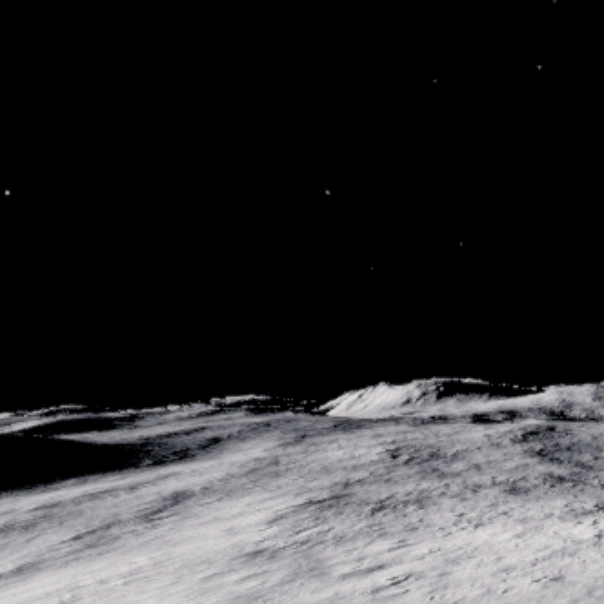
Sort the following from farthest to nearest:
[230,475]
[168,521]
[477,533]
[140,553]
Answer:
[230,475]
[168,521]
[140,553]
[477,533]

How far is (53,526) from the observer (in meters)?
60.9

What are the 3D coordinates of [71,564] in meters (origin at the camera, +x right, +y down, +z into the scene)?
(-16.32, 19.59, 43.36)

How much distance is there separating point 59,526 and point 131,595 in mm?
36262

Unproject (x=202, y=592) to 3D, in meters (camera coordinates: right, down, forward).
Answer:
(-4.25, 12.90, 24.86)

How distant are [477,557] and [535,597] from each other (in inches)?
334

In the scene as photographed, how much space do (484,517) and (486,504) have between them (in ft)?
21.6

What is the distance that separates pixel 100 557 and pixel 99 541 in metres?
7.17

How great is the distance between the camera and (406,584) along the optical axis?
17.6 metres

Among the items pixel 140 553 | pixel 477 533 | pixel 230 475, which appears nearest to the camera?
pixel 477 533

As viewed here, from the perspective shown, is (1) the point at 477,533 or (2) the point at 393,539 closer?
(1) the point at 477,533

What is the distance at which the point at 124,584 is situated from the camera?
107ft

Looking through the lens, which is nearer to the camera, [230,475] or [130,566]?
[130,566]

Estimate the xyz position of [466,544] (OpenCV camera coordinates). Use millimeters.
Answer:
(7699, 11552, 24920)

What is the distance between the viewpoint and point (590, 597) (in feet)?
39.3

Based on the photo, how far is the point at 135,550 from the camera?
145ft

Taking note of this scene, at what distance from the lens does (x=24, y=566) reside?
1823 inches

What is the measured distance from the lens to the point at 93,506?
225ft

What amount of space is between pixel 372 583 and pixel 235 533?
26733 mm

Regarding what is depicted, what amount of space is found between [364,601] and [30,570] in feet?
123

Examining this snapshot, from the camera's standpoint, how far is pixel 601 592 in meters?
12.3

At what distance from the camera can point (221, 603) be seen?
2116cm

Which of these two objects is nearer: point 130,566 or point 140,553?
point 130,566
